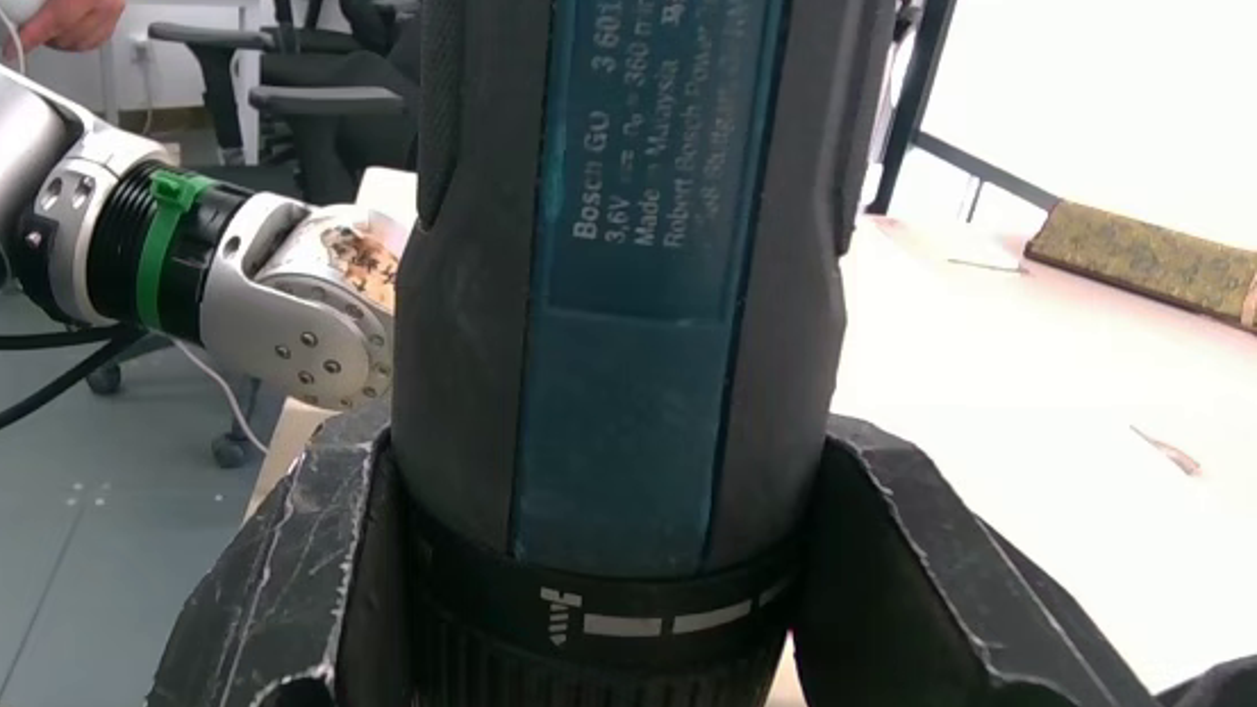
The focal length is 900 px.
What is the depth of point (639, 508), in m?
0.07
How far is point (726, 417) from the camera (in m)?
0.07
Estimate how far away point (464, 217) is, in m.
0.07
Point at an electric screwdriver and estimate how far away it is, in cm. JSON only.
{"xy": [644, 151], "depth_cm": 6.1}
